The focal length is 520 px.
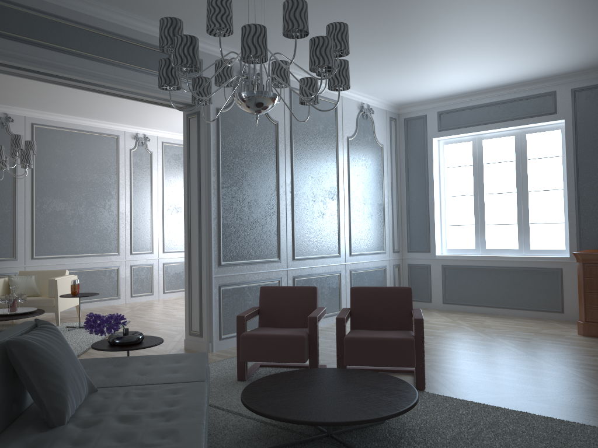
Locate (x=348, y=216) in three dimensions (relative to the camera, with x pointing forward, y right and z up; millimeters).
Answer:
(6198, 598, -14)

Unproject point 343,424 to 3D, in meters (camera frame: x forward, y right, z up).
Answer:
(2.16, 0.18, -0.88)

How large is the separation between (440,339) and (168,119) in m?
4.98

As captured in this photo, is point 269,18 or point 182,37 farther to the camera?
point 269,18

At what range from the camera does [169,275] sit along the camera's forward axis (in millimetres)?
8556

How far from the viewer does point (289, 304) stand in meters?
3.91

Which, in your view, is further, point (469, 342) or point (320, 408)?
point (469, 342)

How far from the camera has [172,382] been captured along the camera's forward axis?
7.68 feet

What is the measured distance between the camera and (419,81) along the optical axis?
19.5 feet

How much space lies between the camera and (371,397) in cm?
248

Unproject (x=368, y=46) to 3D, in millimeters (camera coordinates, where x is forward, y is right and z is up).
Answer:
(4778, 644, 1557)

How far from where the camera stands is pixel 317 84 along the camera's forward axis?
3.00 meters

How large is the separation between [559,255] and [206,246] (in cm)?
409

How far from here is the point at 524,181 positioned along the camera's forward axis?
6.24 meters

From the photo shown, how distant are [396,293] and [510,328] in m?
2.28

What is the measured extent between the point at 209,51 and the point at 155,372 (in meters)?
3.09

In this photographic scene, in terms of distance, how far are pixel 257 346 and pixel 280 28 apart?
2597 millimetres

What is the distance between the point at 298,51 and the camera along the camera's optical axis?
4866 mm

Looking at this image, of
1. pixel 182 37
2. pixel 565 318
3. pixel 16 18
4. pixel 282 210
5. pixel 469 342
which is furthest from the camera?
pixel 565 318

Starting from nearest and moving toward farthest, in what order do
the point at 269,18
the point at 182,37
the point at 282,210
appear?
1. the point at 182,37
2. the point at 269,18
3. the point at 282,210

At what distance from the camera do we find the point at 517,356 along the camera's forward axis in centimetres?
421

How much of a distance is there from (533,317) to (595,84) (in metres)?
2.68

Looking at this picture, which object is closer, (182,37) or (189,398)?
(189,398)
